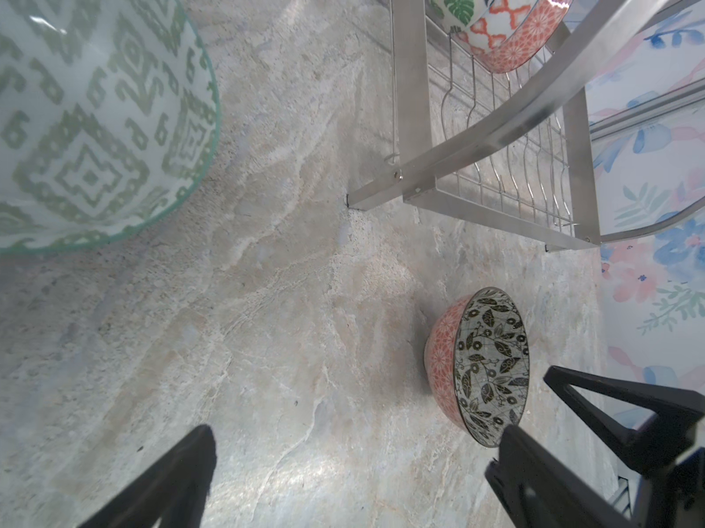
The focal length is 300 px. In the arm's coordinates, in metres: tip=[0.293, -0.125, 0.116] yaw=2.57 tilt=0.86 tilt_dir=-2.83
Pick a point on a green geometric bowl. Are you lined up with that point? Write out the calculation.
Green geometric bowl: pixel (59, 123)
Where the gripper would land if it went straight down: (252, 385)
Error right in the image ≈ -0.094 m
Error up in the image ≈ 0.116 m
Image right, in the arm's axes = (cos(yaw), sin(yaw)) = (cos(2.57), sin(2.57)) = (-0.841, 0.541)
Image up, in the arm's axes = (-sin(yaw), cos(yaw)) = (-0.541, -0.841)
Move = error right × image right + error up × image up = -0.094 × (-0.841, 0.541) + 0.116 × (-0.541, -0.841) = (0.016, -0.148) m
Goal = tip + move = (0.293, -0.125) + (0.016, -0.148) = (0.309, -0.273) m
Length of the move = √(0.016² + (-0.148)²) = 0.149 m
Lined up (within 0.02 m)? 0.149 ≥ 0.02, so no
